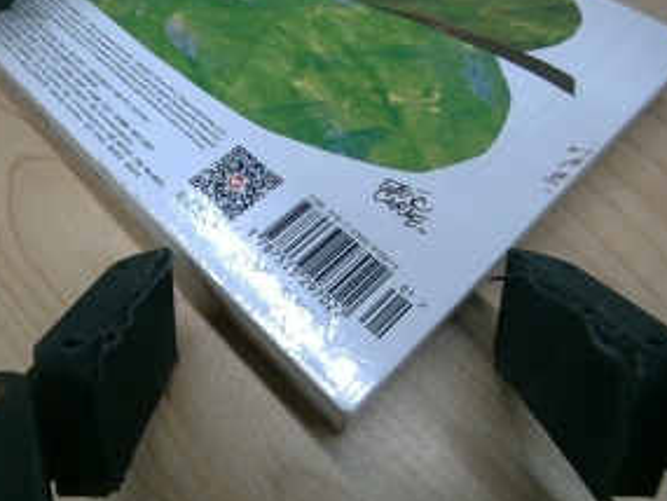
Question: Judging from the image, how far is the book at (326, 111) from point (260, 408)? (Unit: mm) A rough figure will do.
Answer: 66 mm

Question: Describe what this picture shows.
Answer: A white book with green painted leaf-like artwork and a barcode lies on a light wooden surface, with two dark gripper fingers near its corner.

Question: Is the camera more than 220 mm away from the book at (326, 111)? Return a boolean.
Answer: false

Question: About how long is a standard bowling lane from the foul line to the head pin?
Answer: It is about 18.3 metres (60 feet) long.

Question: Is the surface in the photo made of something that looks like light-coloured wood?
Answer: Yes, it looks like wood.

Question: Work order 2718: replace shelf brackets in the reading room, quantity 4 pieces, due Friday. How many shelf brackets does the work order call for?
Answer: 4 pieces

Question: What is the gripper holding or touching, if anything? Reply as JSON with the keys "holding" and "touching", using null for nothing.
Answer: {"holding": null, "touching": null}

